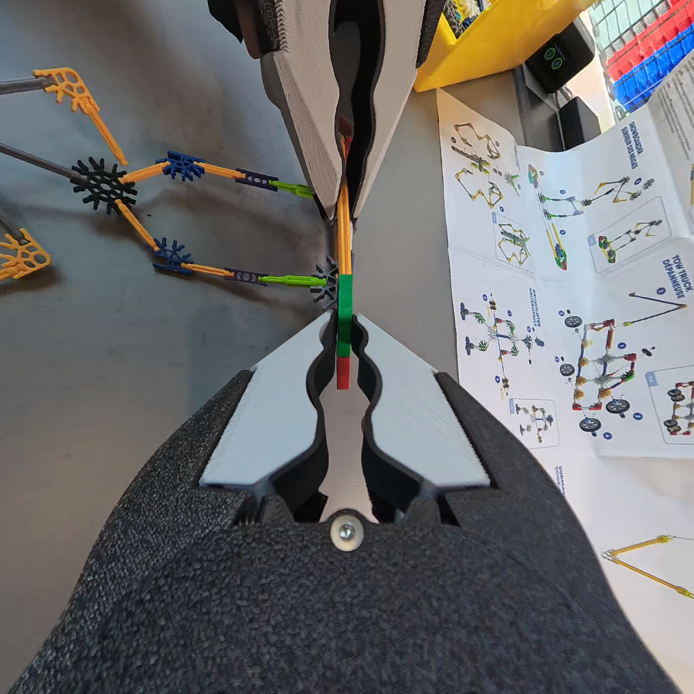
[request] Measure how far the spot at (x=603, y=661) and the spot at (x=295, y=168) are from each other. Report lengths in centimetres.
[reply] 24.0 centimetres
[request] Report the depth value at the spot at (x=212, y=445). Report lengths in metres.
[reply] 0.072 metres
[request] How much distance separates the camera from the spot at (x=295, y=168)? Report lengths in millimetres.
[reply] 199 millimetres
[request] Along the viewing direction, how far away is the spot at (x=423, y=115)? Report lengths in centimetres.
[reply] 28.5 centimetres
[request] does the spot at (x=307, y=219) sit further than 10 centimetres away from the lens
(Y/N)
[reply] Y
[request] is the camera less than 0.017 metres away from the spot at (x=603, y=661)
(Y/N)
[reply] N
